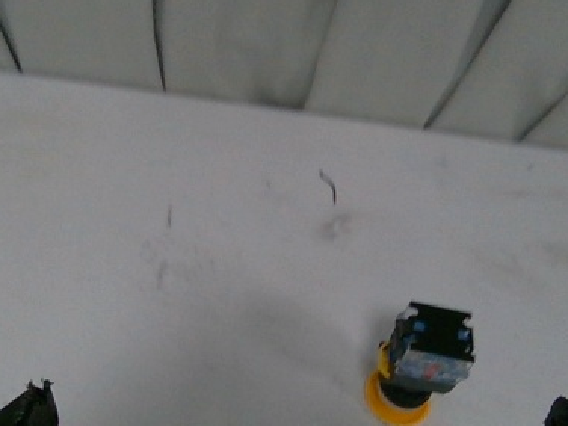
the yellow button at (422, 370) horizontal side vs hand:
right
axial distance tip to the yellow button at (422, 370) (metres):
0.152
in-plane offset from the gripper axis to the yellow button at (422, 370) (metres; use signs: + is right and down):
[0.082, 0.123]
